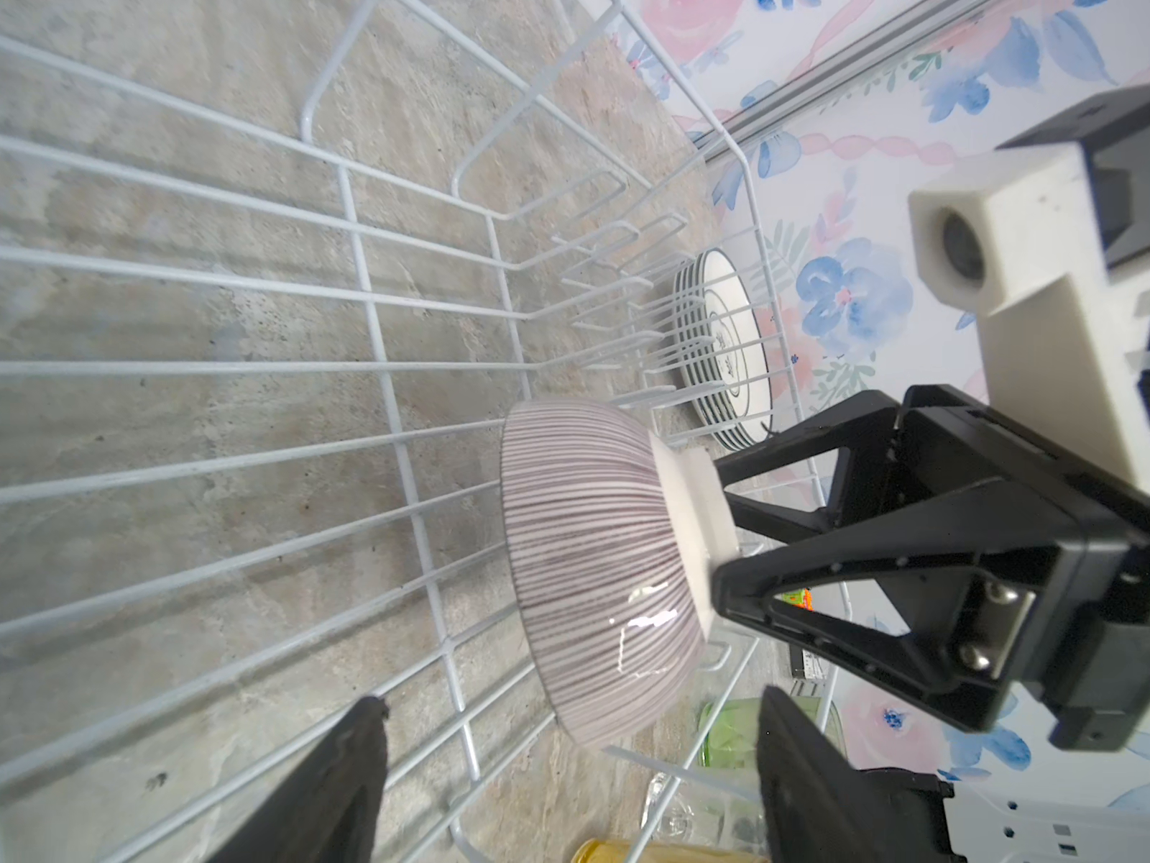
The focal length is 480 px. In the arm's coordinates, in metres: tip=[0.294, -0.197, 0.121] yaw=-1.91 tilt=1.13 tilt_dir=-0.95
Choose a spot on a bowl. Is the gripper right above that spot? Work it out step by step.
Bowl: at (594, 569)
Going straight down, the gripper lands at: (295, 691)
Gap right in the image ~ 0.022 m
Gap up in the image ~ 0.030 m
Image right, in the arm's axes = (cos(yaw), sin(yaw)) = (cos(-1.91), sin(-1.91)) = (-0.333, -0.943)
Image up, in the arm's axes = (-sin(yaw), cos(yaw)) = (0.943, -0.333)
Move = gap right * image right + gap up * image up = 0.022 * (-0.333, -0.943) + 0.030 * (0.943, -0.333) = (0.021, -0.031) m
Goal = tip + move = (0.294, -0.197) + (0.021, -0.031) = (0.315, -0.228) m
Distance to move = sqrt(0.021**2 + (-0.031)**2) = 0.037 m
Lined up (within 0.02 m)? 0.037 >= 0.02, so no
